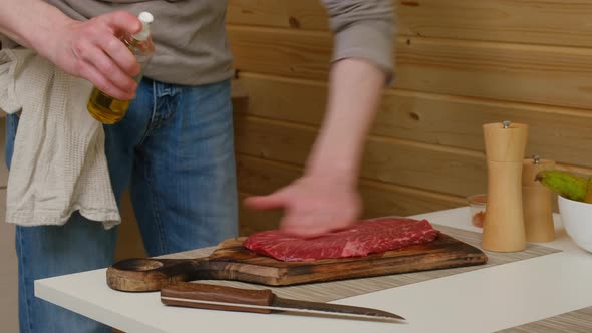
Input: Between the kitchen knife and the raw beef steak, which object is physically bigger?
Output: The kitchen knife
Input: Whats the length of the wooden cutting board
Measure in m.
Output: 0.45 m
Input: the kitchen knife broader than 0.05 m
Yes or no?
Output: No
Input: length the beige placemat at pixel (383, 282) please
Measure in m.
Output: 0.45 m
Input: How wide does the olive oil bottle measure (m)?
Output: 0.06 m
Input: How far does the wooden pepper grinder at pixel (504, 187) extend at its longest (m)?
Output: 0.17 m
